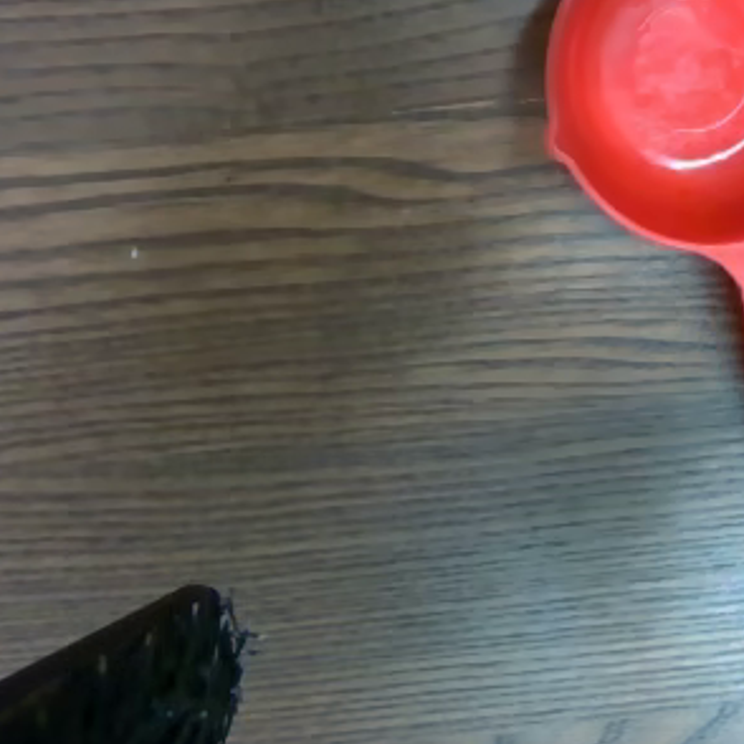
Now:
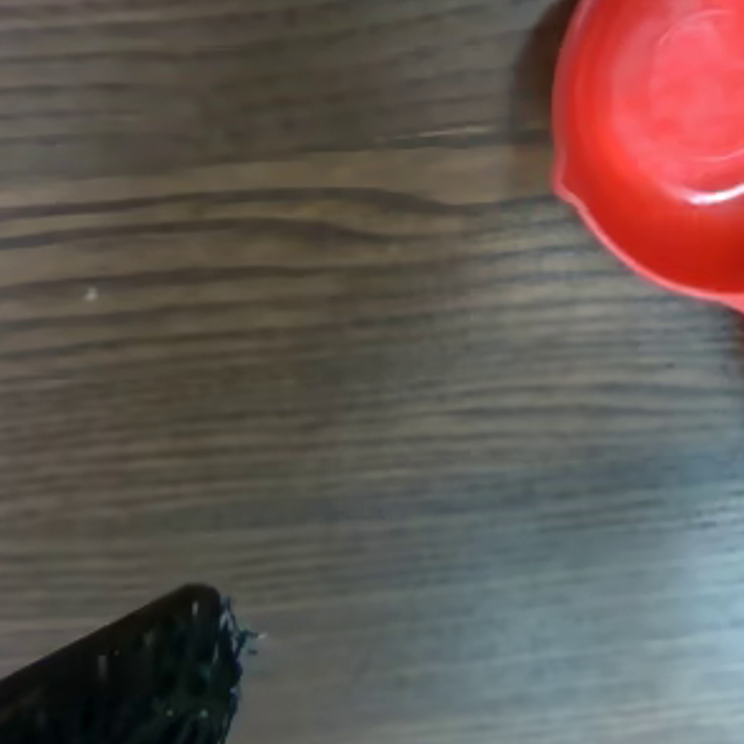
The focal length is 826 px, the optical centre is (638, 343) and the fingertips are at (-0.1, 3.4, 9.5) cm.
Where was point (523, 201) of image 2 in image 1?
[522, 169]
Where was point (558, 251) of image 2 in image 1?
[554, 215]
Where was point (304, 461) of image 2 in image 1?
[323, 409]
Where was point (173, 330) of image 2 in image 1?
[207, 286]
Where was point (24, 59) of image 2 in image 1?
[83, 41]
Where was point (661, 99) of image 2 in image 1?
[645, 76]
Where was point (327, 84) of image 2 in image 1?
[349, 63]
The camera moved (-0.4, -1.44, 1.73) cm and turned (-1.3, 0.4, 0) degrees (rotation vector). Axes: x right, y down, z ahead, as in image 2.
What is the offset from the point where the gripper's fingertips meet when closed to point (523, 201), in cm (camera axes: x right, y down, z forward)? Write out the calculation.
In image 1: (522, 169)
Lens distortion: small
With the camera's turn undone = (522, 169) rotated by (1.3, -0.4, 0) degrees = (516, 149)
Shift in y = 149 - 201 = -52 px
Pixels from centre = 149 - 343 = -194 px
Depth = (focal length * move down - pixels from centre * move ahead) / shift = (826 * (-1.44) - (-194) * 1.73) / (-52) = (-1189.44 - (-335.62)) / (-52) = -853.82 / (-52) = 16.4 cm
Right of the camera = (x - centre x) * depth / focal length = (523 - 638) * 16.4 / 826 = -2.3 cm
Down from the camera = (y - centre y) * depth / focal length = (201 - 343) * 16.4 / 826 = -2.8 cm
Offset = (right, down, depth) - fingertips = (-2.3, -2.8, 16.4) - (-0.1, 3.4, 9.5) = (-2.2, -6.2, 6.9) cm
Between the fingers? no
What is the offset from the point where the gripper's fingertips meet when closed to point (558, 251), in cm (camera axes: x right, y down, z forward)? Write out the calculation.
In image 1: (554, 215)
Lens distortion: small
With the camera's turn undone = (554, 215) rotated by (1.3, -0.4, 0) degrees = (548, 196)
Shift in y = 196 - 251 = -55 px
Pixels from centre = 196 - 343 = -147 px
Depth = (focal length * move down - pixels from centre * move ahead) / shift = (826 * (-1.44) - (-147) * 1.73) / (-55) = (-1189.44 - (-254.31)) / (-55) = -935.13 / (-55) = 17.0 cm
Right of the camera = (x - centre x) * depth / focal length = (558 - 638) * 17.0 / 826 = -1.6 cm
Down from the camera = (y - centre y) * depth / focal length = (251 - 343) * 17.0 / 826 = -1.9 cm
Offset = (right, down, depth) - fingertips = (-1.6, -1.9, 17.0) - (-0.1, 3.4, 9.5) = (-1.5, -5.3, 7.5) cm
Between the fingers? no
